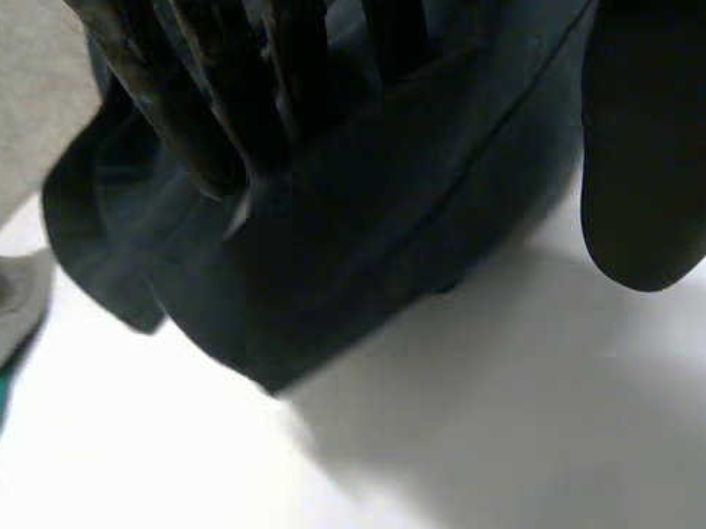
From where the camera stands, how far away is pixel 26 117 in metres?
0.631

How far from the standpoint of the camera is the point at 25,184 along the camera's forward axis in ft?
2.112

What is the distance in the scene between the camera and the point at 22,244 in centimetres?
55.0

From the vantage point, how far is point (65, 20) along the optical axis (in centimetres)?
62.8

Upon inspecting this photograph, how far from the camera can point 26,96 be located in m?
0.626

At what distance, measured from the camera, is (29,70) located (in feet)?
2.037

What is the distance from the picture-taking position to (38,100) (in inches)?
24.91
